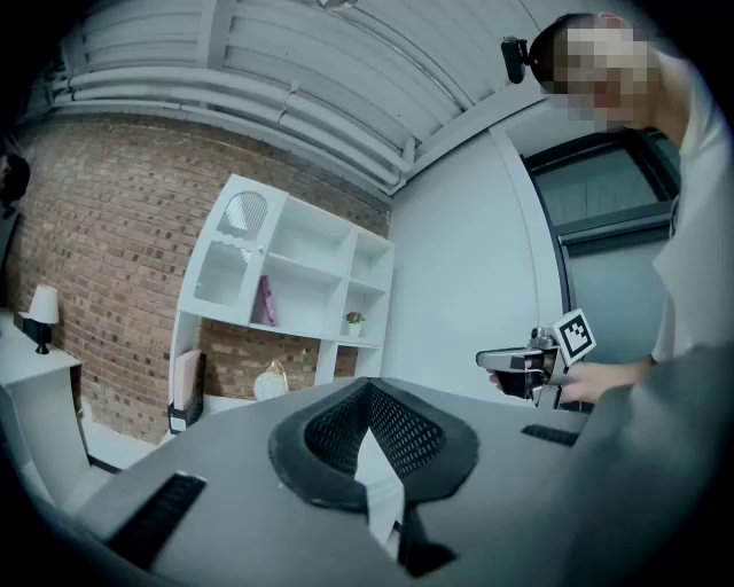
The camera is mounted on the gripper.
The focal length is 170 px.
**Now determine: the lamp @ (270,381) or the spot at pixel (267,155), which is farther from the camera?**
The spot at pixel (267,155).

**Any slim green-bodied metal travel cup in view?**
No.

